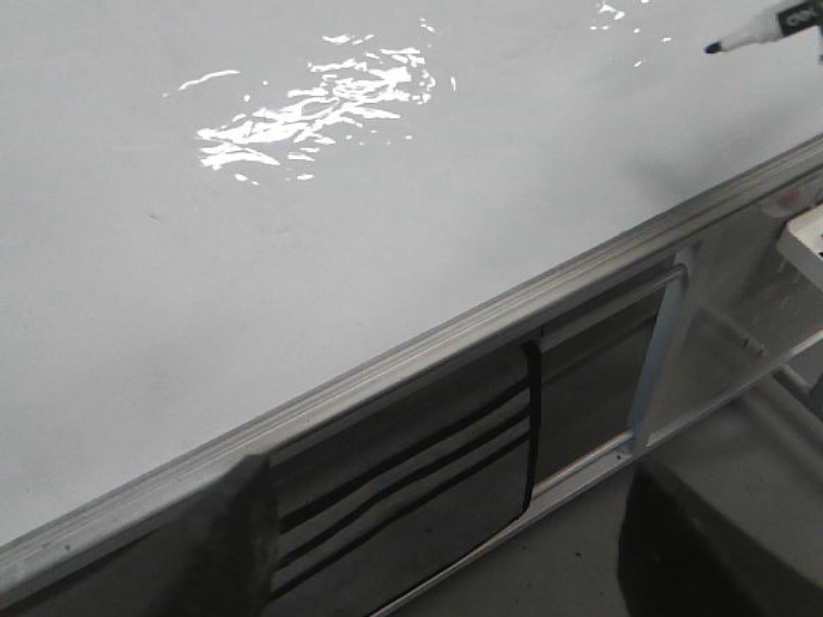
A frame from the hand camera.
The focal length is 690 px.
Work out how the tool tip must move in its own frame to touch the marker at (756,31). Right 0.128 m / up 0.078 m / forward 0.211 m
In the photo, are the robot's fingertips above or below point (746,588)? Above
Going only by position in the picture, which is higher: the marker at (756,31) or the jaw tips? The marker at (756,31)
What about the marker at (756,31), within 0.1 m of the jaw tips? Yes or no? No
